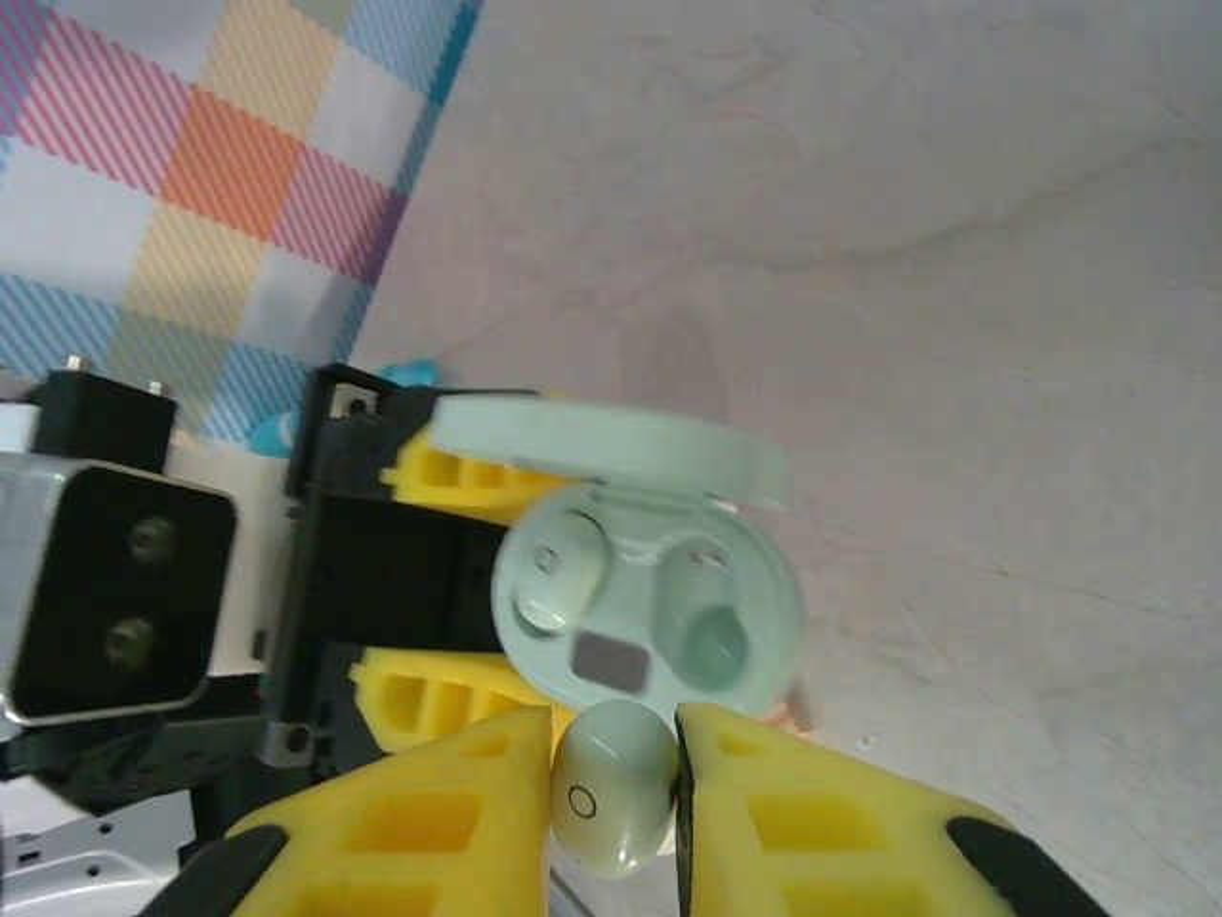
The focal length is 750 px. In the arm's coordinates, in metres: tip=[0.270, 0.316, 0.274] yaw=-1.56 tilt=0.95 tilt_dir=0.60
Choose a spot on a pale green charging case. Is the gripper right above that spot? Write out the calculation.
Pale green charging case: pixel (650, 597)
Going straight down, the gripper lands at: (614, 744)
Offset right in the image ~ -0.013 m, ignoring height (the point only appears right of the landing spot because of the viewpoint)
Offset up in the image ~ 0.021 m
Image right, in the arm's axes = (cos(yaw), sin(yaw)) = (cos(-1.56), sin(-1.56)) = (0.011, -1.000)
Image up, in the arm's axes = (-sin(yaw), cos(yaw)) = (1.000, 0.011)
Move = offset right * image right + offset up * image up = -0.013 * (0.011, -1.000) + 0.021 * (1.000, 0.011) = (0.021, 0.013) m
Target = tip + move = (0.270, 0.316) + (0.021, 0.013) = (0.291, 0.329) m
Length of the move = sqrt(0.021**2 + 0.013**2) = 0.025 m
Lined up (within 0.02 m)? 0.025 >= 0.02, so no
